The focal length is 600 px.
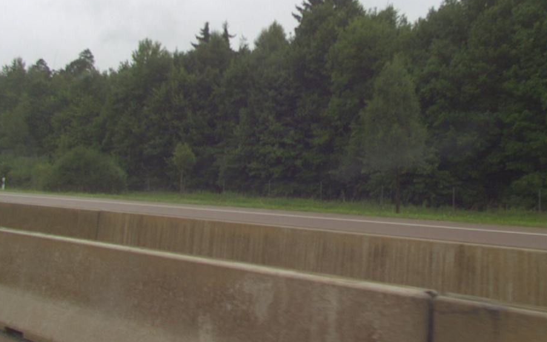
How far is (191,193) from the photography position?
61.6 meters

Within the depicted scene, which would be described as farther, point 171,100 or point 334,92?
point 171,100

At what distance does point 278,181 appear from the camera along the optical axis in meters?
55.3

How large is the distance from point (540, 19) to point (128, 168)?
44299mm

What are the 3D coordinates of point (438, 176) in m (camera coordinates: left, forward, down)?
(-11.57, 42.86, 0.37)

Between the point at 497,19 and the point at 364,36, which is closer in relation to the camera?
the point at 497,19

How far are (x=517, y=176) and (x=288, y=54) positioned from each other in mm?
22147

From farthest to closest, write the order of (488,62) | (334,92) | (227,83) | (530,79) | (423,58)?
(227,83), (334,92), (423,58), (488,62), (530,79)

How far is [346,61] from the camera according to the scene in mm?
48921

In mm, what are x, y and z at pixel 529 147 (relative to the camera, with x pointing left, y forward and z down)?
(-16497, 39593, -1525)

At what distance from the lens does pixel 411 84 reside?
35.1m

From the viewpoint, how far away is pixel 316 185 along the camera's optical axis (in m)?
52.5

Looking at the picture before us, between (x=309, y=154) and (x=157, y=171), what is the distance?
2091 centimetres

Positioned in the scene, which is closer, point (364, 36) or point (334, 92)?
point (364, 36)

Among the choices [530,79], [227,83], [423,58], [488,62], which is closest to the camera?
[530,79]

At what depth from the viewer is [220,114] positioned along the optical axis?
6104 centimetres

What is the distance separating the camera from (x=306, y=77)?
54.5 meters

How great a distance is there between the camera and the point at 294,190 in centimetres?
5223

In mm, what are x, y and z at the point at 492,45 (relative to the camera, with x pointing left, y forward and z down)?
(-15477, 42889, -8628)

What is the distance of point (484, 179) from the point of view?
4271 centimetres

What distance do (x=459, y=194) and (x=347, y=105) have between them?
1172 cm

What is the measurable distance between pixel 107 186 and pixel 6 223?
44261mm

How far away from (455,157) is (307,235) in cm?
3145
